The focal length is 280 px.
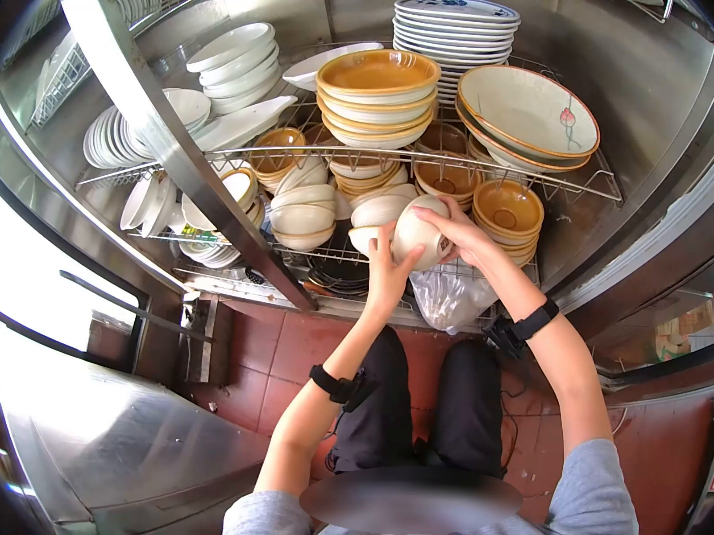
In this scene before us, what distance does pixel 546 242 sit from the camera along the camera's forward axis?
1.403 ft

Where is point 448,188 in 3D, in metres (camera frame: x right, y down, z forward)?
(0.180, -0.157, 0.506)

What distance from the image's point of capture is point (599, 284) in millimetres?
241

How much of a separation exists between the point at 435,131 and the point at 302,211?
1.155ft

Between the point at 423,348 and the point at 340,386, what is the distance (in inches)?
21.42

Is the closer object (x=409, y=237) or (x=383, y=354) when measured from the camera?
(x=409, y=237)

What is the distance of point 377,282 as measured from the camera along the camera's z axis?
37.0 cm

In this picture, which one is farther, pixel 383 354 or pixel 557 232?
pixel 383 354

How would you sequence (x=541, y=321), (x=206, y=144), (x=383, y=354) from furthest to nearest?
(x=383, y=354), (x=206, y=144), (x=541, y=321)

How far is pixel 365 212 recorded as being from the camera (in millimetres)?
479

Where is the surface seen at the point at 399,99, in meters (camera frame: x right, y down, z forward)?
(0.038, -0.159, 0.223)

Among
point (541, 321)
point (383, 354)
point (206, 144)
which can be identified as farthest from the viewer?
point (383, 354)

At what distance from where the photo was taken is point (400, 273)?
1.197ft

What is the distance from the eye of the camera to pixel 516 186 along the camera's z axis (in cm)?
41.3

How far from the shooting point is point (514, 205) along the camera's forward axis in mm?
414

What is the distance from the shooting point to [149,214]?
1.713ft

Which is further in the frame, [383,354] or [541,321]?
[383,354]

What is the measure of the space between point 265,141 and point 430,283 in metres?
0.491

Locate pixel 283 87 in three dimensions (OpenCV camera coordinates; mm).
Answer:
(-144, -345, 432)

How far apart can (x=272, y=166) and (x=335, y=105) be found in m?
0.383

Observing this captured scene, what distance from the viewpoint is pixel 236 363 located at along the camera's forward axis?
2.860 ft

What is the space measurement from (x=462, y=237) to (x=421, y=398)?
586mm

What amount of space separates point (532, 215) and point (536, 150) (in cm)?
25.8
